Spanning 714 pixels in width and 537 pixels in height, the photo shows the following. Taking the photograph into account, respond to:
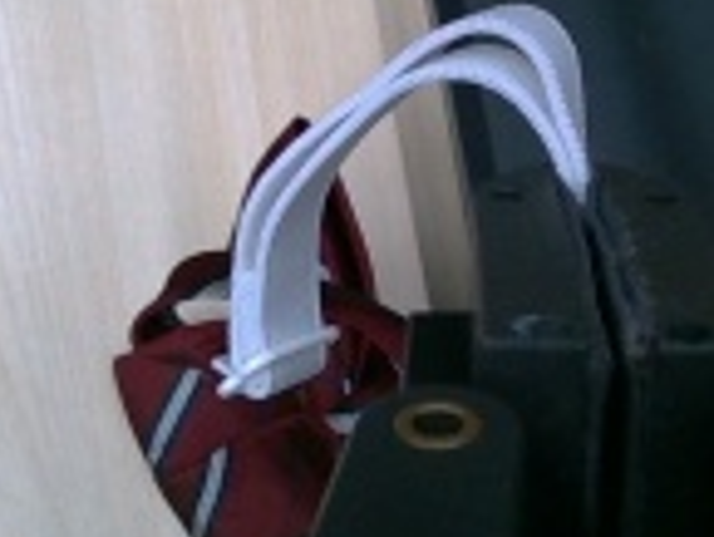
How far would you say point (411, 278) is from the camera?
284 mm

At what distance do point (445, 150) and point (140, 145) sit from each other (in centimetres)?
8.1

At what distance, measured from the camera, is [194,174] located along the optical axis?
28.7 cm

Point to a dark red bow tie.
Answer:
(248, 406)

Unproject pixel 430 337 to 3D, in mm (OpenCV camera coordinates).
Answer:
(6, 6, 89)

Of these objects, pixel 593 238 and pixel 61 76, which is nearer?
pixel 593 238

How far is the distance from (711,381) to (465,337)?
0.021 meters

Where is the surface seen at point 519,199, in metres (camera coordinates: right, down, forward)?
(0.016, -0.007, 0.105)

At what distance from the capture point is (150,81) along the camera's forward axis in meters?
0.290

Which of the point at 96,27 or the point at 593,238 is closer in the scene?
the point at 593,238

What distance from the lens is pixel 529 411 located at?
78 millimetres

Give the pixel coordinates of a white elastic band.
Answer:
(278, 253)

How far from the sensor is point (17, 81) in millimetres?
290

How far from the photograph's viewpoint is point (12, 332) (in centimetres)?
28.2

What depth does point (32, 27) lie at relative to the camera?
291 mm

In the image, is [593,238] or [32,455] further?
[32,455]

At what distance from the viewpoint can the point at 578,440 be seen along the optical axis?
0.078 metres
